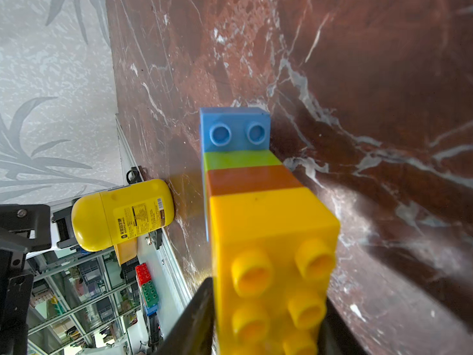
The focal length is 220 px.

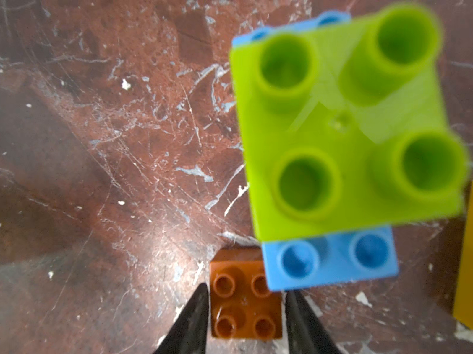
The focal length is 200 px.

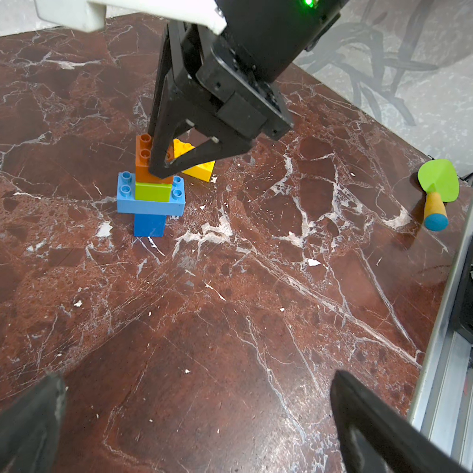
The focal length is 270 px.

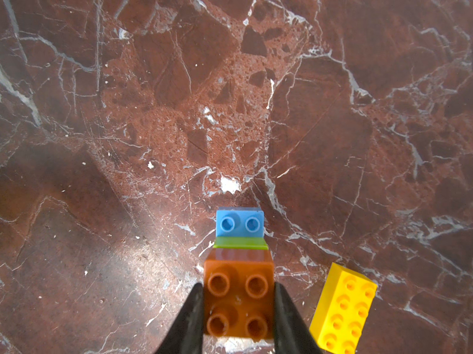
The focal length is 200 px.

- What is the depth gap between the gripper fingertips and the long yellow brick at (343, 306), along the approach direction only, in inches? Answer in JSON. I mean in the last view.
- {"answer_in": 1.7}
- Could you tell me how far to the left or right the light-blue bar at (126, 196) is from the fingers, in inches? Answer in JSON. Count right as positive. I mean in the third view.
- {"right_in": -2.6}
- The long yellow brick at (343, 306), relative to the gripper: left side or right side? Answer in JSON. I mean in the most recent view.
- {"answer": "right"}
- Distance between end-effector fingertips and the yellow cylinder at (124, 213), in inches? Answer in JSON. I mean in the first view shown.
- {"answer_in": 10.6}
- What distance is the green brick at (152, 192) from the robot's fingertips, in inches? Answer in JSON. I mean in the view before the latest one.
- {"answer_in": 6.6}
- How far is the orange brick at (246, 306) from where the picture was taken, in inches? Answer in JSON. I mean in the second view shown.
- {"answer_in": 3.4}
